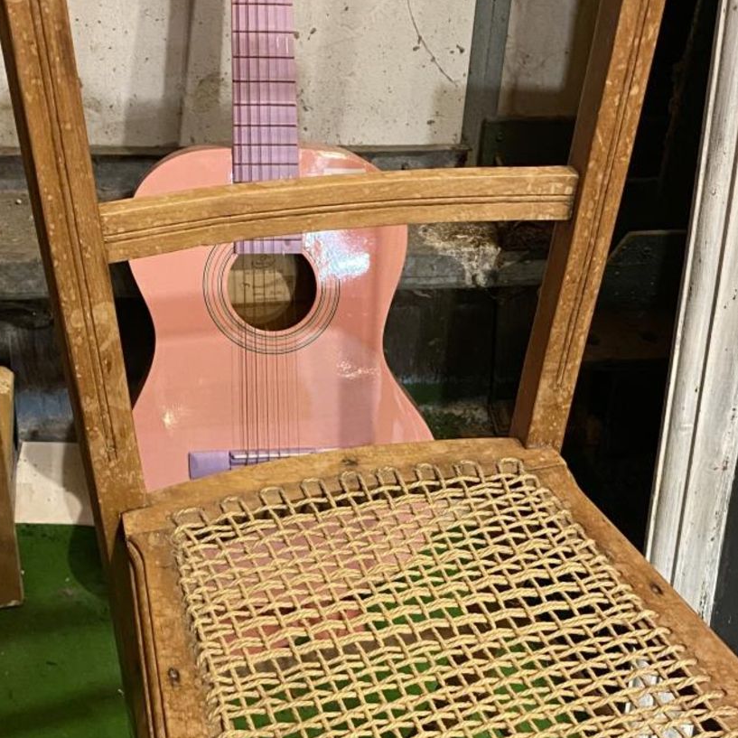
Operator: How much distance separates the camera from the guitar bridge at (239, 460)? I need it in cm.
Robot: 113.8 centimetres or so.
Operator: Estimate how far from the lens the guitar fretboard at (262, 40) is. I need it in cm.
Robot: 104.3 centimetres or so.
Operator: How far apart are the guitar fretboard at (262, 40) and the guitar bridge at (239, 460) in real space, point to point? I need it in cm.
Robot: I get 30.9 centimetres.
